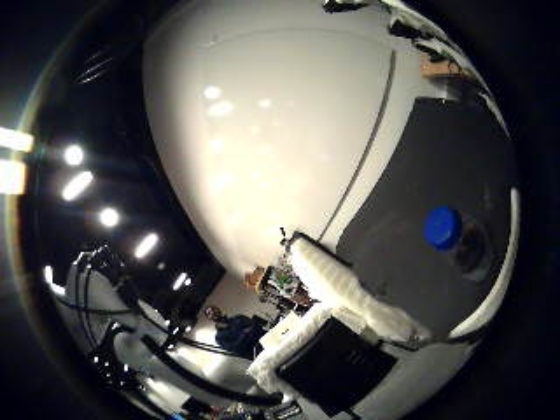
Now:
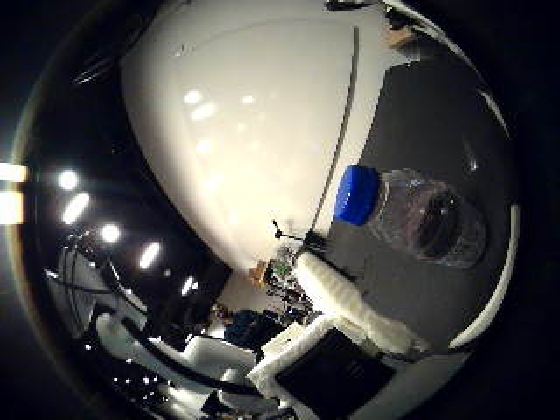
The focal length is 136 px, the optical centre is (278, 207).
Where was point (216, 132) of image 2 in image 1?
[235, 131]
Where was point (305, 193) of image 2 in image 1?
[317, 204]
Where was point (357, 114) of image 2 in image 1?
[384, 136]
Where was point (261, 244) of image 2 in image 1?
[262, 249]
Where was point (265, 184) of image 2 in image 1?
[277, 190]
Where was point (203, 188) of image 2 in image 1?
[211, 186]
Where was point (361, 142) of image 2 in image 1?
[383, 164]
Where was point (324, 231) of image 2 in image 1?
[332, 243]
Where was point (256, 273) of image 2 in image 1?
[252, 278]
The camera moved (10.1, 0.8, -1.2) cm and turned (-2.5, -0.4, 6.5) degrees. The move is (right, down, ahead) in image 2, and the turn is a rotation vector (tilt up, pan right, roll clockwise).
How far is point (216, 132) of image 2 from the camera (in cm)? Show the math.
Same point in image 1: (235, 131)
Lens distortion: too large to triangulate
Depth by eye ≈ 98.3 cm
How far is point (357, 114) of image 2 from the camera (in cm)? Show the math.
Same point in image 1: (384, 136)
Lens distortion: too large to triangulate
Depth by eye ≈ 56.8 cm
